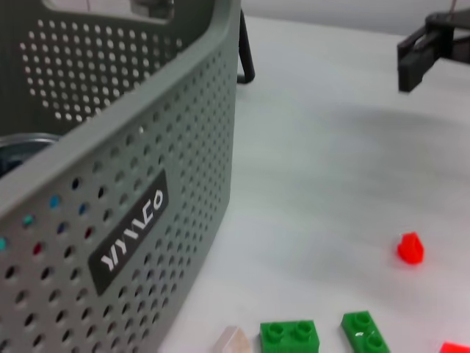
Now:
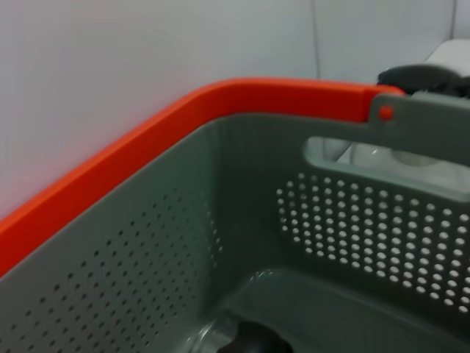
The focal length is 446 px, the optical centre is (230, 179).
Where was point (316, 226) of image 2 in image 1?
[60, 84]
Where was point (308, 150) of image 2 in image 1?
out of view
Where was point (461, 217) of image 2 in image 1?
[165, 40]
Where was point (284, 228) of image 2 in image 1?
[32, 91]
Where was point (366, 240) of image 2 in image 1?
[103, 90]
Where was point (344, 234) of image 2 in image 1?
[85, 88]
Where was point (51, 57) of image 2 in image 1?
out of view
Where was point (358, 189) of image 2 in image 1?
[89, 30]
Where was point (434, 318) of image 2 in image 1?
hidden
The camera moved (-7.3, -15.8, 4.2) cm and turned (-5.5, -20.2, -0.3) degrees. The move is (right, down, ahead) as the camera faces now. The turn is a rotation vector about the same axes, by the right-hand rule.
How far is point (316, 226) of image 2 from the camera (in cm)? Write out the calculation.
In image 1: (60, 84)
Lens distortion: small
Corrected for the turn = (60, 84) rotated by (5.5, 20.2, 0.3) degrees = (224, 45)
Shift in y = 45 - 226 = -181 px
Pixels from centre = 45 - 179 = -134 px
Depth = (focal length * move down - pixels from centre * move ahead) / shift = (446 * (-15.8) - (-134) * 4.2) / (-181) = (-7046.8 - (-562.8)) / (-181) = -6484 / (-181) = 35.8 cm
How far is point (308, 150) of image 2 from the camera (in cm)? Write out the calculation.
In image 1: out of view, so can't triangulate
Depth by eye: about 32.1 cm
